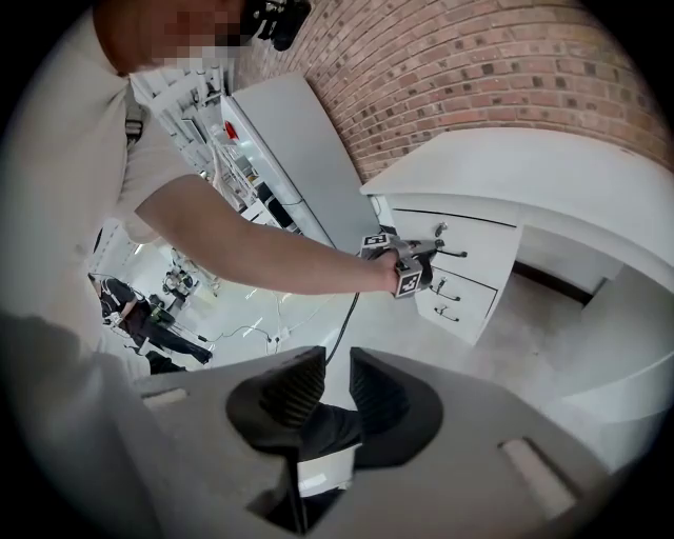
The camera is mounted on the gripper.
Operator: depth of point (228,338)
Robot: 1582 mm.
Operator: Is the drawers located at (463,283) in excess of 1000 mm from the lens?
Robot: No.
Operator: How much further away from here is point (345,393) than point (470,304)?
Robot: 287 mm.
Operator: point (441,253) further from lens than point (454,164)
Robot: Yes.
Operator: does point (397,190) sit closer to the lens than point (265,321) does
Robot: Yes.
Operator: What is the distance between point (470,304) and the drawers located at (463,283), measured point to point?
Robot: 103 mm.
